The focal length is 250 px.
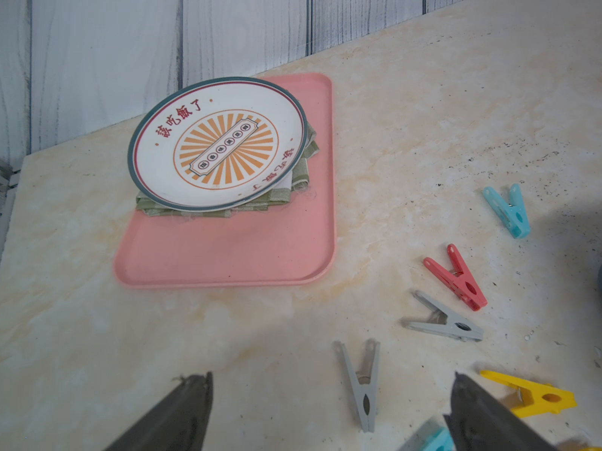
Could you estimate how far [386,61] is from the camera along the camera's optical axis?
389mm

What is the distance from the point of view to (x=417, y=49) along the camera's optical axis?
39.4 centimetres

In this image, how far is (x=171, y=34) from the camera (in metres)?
0.371

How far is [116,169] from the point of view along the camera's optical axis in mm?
348

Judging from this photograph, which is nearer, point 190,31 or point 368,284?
point 368,284

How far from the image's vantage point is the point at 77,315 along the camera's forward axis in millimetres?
250

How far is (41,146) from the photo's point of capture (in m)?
0.401

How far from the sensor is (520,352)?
175 mm

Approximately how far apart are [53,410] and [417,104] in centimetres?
46.9

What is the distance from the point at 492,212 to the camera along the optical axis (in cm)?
23.6

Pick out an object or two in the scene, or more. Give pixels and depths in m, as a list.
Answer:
- pink tray (224, 249): 0.258 m
- grey clothespin (361, 386): 0.173 m

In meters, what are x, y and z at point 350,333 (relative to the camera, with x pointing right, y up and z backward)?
(0.041, -0.084, -0.201)

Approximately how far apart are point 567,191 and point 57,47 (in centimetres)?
59.9

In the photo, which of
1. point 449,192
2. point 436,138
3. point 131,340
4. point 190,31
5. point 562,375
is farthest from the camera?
point 190,31

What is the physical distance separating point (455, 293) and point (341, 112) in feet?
0.825

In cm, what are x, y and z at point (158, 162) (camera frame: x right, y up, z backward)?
(-15.7, 6.4, -29.7)

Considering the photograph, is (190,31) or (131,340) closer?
(131,340)

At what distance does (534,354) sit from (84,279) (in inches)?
15.97
